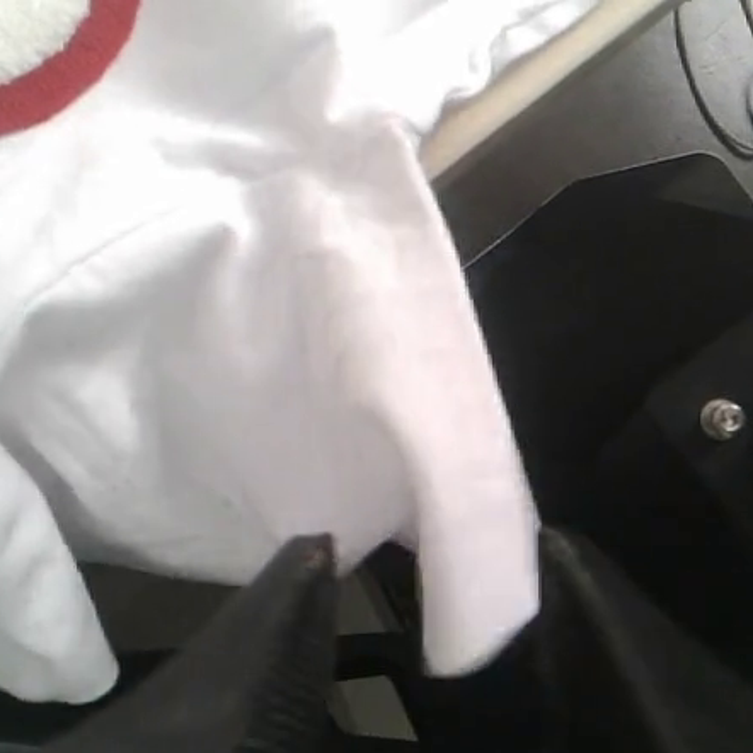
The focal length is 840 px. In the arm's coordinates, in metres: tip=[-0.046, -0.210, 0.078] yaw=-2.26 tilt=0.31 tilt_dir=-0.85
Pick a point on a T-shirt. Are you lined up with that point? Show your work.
T-shirt: pixel (196, 309)
Where the gripper would land: (427, 527)
Gap right in the picture ≈ -0.053 m
Gap up in the picture ≈ 0.042 m
Picture right, in the arm's axes = (cos(yaw), sin(yaw)) = (cos(-2.26), sin(-2.26)) = (-0.636, -0.772)
Picture up, in the arm's axes = (-sin(yaw), cos(yaw)) = (0.772, -0.636)
Move = gap right * picture right + gap up * picture up = -0.053 * (-0.636, -0.772) + 0.042 * (0.772, -0.636) = (0.066, 0.014) m
Goal = tip + move = (-0.046, -0.210) + (0.066, 0.014) = (0.020, -0.196) m
Distance to move = sqrt(0.066^2 + 0.014^2) = 0.067 m
Lined up (within 0.02 m)? 0.067 >= 0.02, so no
